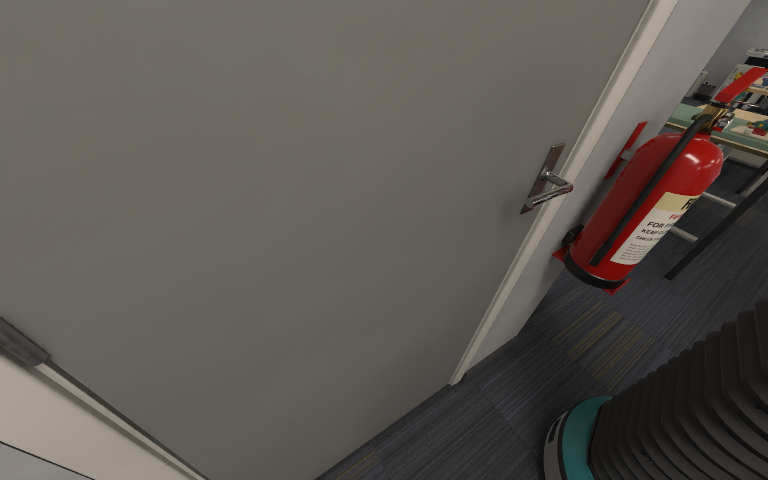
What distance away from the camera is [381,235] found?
407mm

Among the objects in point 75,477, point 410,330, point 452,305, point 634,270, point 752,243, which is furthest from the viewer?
point 752,243

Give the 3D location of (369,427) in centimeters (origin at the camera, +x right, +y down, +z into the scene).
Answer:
(-4.8, 62.1, 97.1)

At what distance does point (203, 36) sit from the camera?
0.614 feet

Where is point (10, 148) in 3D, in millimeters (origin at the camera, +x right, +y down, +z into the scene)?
(-217, -53, 170)

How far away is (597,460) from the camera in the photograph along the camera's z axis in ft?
2.773

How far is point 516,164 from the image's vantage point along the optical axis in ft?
1.621

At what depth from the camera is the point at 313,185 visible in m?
0.298

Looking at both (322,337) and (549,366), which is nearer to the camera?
(322,337)

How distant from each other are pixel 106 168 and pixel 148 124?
42 millimetres

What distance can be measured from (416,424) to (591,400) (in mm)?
644

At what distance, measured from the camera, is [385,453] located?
1.055 metres

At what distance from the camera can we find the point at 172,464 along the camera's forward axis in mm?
446

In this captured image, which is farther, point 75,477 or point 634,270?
point 634,270

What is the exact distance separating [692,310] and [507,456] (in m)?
1.533

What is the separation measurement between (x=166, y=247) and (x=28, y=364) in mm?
140

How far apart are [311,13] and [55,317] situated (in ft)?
1.024

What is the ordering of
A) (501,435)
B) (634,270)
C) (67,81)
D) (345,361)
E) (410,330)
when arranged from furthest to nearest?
(634,270), (501,435), (410,330), (345,361), (67,81)

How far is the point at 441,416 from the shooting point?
3.819 ft

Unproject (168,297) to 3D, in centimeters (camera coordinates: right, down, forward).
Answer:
(-20.8, 5.5, 28.3)

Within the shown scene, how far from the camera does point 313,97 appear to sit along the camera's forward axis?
0.810 ft

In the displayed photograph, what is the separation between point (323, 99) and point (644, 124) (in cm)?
76.9

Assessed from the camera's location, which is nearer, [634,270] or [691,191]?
[691,191]
